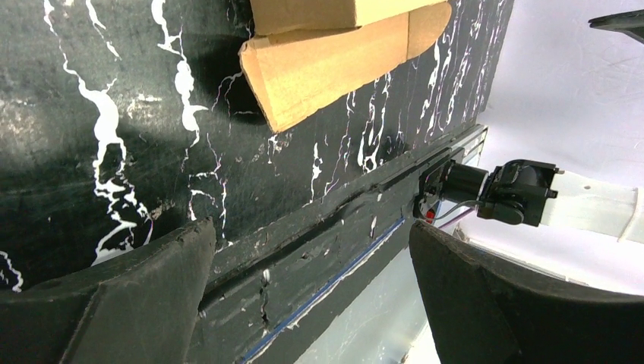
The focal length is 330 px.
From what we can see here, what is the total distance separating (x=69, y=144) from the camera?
10.8 centimetres

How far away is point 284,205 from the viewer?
0.215 meters

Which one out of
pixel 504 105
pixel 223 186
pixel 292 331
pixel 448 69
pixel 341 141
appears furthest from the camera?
pixel 504 105

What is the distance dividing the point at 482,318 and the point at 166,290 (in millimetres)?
91

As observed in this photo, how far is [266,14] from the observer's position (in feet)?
0.458

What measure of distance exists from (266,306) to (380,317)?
1.001ft

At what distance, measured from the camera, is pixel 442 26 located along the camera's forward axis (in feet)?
0.918

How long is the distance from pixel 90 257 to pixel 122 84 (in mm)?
66

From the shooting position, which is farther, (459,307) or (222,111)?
(222,111)

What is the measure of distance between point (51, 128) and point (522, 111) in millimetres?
785

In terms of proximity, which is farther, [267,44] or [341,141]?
[341,141]

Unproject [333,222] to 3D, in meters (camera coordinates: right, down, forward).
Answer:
(0.015, 0.033, 0.288)

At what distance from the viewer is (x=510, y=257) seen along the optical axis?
0.782m

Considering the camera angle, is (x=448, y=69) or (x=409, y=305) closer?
(x=448, y=69)

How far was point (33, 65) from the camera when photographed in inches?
3.73

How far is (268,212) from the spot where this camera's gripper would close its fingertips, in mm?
61

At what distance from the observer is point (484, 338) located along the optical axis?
8.3 cm

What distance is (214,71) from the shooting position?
5.65 inches

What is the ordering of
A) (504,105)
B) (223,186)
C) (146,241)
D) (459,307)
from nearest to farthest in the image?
1. (459,307)
2. (146,241)
3. (223,186)
4. (504,105)

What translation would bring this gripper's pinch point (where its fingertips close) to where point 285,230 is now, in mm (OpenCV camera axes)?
(-19, 15, 83)

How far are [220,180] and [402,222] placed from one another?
317 mm

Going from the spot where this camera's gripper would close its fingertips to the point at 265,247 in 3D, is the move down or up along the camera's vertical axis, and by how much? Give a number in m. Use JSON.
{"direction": "down", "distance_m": 0.024}

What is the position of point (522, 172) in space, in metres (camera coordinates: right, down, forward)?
(0.283, -0.017, 0.448)

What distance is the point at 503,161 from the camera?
2.415 feet

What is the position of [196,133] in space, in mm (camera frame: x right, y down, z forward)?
(-53, -23, 146)

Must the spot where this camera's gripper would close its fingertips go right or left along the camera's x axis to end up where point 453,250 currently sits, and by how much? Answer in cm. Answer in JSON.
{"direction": "right", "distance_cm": 4.6}

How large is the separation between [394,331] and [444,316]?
54.2 centimetres
